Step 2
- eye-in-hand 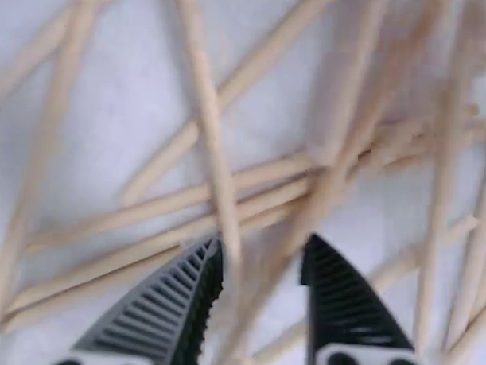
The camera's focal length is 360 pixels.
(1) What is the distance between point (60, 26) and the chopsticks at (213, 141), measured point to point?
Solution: 5.5 centimetres
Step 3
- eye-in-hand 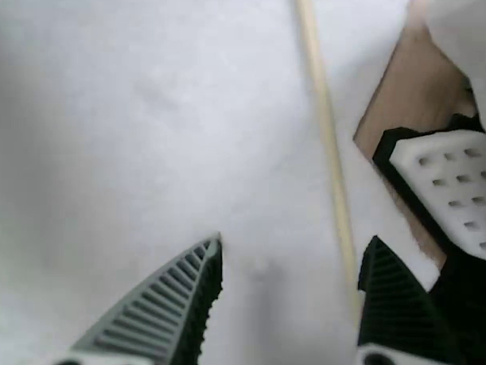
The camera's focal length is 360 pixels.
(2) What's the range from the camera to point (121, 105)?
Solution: 15.7 centimetres
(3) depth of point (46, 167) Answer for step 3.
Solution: 16.5 centimetres
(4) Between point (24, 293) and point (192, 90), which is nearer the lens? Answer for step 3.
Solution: point (192, 90)
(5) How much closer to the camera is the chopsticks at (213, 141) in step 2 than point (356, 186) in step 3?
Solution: 4.0 centimetres
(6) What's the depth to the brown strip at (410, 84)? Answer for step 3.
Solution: 14.7 centimetres
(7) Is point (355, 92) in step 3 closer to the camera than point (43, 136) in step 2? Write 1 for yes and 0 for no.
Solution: 0
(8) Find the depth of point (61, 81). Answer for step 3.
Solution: 15.6 centimetres
